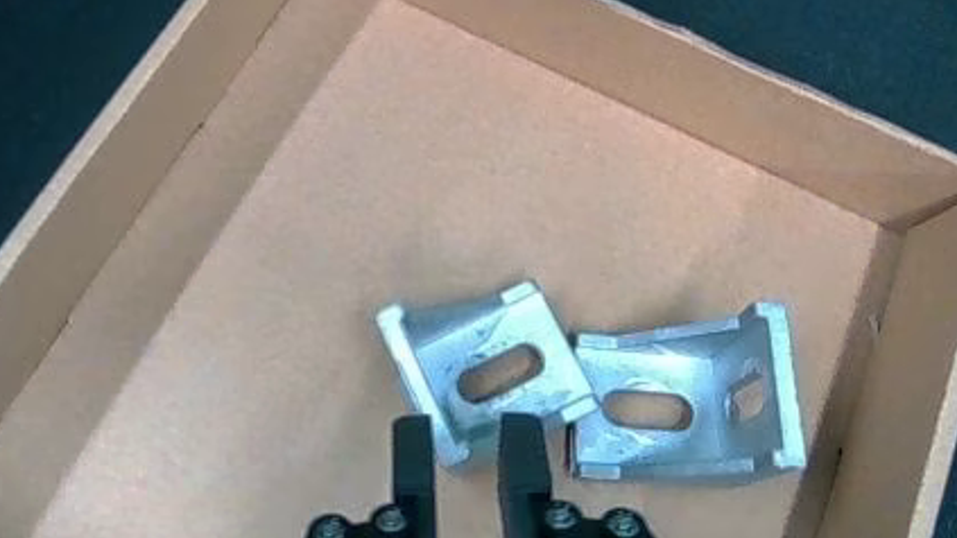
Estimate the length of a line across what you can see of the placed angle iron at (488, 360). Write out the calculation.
True span ~ 4.2 cm
Edges: (409, 395), (563, 329)
Span in pixels = sqrt((563 - 409)**2 + (395 - 329)**2) = 168 px
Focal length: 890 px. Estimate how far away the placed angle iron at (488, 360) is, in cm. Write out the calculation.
Depth = focal length * true span / span in pixels = 890 * 4.2 / 168 = 22.2 cm
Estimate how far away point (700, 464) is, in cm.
20.0
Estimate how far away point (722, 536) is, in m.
0.213
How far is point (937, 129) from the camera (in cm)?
26.4
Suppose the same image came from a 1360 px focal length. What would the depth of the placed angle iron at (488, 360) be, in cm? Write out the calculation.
Depth = focal length * true span / span in pixels = 1360 * 4.2 / 168 = 34.0 cm
